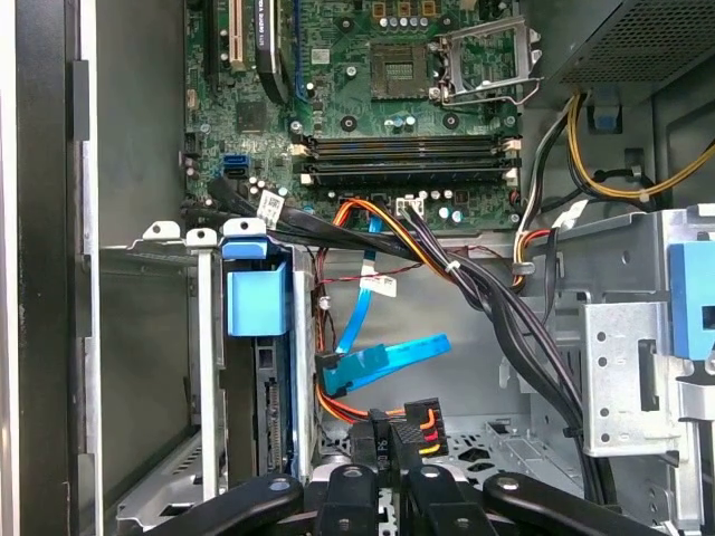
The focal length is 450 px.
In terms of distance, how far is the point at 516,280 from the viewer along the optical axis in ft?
0.99

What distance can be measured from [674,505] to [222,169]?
0.32 metres

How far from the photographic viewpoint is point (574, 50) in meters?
0.26

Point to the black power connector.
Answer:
[417, 422]

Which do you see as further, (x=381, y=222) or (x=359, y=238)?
(x=381, y=222)

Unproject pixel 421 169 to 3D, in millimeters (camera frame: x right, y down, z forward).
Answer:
(46, -72, 307)

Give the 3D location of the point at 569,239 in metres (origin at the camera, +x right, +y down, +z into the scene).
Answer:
(0.122, -0.019, 0.251)

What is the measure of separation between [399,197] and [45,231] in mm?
211

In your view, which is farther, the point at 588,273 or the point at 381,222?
the point at 381,222

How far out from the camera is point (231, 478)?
18.2cm

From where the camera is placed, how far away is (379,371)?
226 mm

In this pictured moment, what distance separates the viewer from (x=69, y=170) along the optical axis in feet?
0.55

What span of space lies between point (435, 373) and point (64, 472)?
24.3cm

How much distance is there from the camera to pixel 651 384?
0.575ft

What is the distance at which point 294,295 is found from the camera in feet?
0.63

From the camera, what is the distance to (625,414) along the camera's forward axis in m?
0.17

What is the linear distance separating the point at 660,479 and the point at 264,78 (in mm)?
286

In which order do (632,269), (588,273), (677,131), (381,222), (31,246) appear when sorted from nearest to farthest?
(31,246)
(632,269)
(588,273)
(381,222)
(677,131)
